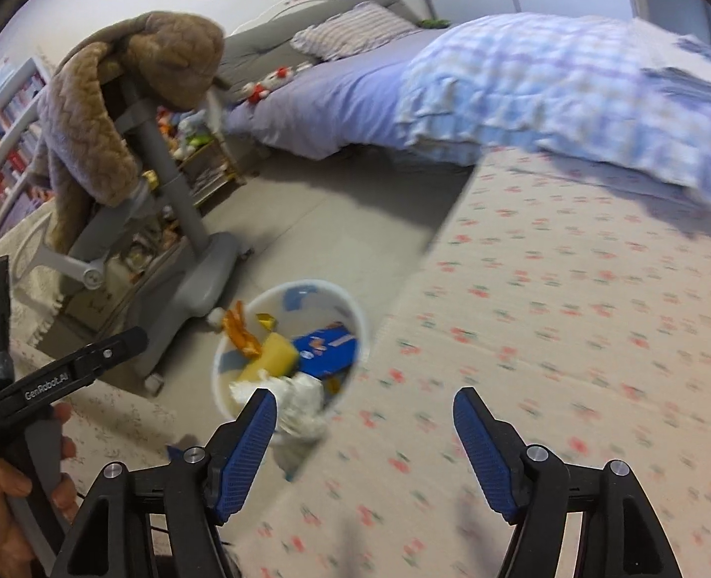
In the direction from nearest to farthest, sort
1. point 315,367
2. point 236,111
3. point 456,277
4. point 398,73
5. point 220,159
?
point 456,277
point 315,367
point 398,73
point 236,111
point 220,159

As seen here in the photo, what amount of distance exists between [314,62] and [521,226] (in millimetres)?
1566

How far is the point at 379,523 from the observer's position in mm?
165

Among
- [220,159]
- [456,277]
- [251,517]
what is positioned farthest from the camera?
[220,159]

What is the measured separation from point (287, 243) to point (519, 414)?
0.91 meters

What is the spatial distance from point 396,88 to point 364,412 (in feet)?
2.11

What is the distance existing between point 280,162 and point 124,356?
1.59 metres

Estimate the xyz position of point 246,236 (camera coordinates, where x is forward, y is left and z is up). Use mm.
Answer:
(1152, 428, 213)

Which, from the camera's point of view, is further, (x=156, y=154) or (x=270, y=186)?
(x=270, y=186)

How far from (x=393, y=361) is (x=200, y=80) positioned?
789 millimetres

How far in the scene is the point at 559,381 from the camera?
0.593ft

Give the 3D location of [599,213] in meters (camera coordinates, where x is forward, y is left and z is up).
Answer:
(0.252, -0.265, 0.090)

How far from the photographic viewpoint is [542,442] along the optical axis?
161 mm

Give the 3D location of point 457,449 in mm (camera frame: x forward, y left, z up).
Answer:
(182, -70, -109)

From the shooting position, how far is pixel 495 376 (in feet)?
0.67

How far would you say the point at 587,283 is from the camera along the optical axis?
216mm

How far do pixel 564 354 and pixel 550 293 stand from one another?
5.8 cm

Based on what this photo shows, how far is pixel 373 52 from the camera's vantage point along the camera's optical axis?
1.09 metres

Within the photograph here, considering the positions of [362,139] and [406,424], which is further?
[362,139]

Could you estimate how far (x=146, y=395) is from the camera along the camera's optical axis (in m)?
0.81

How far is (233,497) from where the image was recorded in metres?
0.06

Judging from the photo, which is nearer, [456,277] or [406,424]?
[406,424]

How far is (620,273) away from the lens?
20.6 cm
